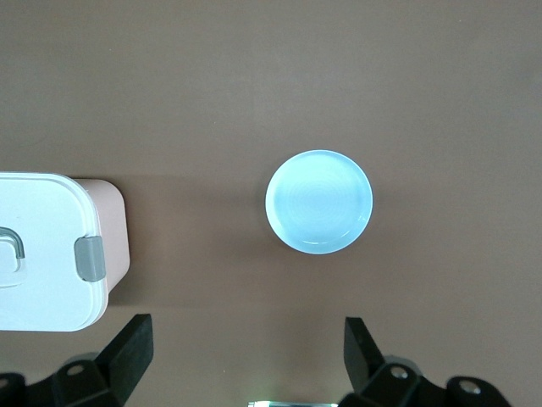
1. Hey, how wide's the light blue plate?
7.3 in
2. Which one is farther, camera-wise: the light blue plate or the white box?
the light blue plate
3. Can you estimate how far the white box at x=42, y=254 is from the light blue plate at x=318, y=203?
17.0 in
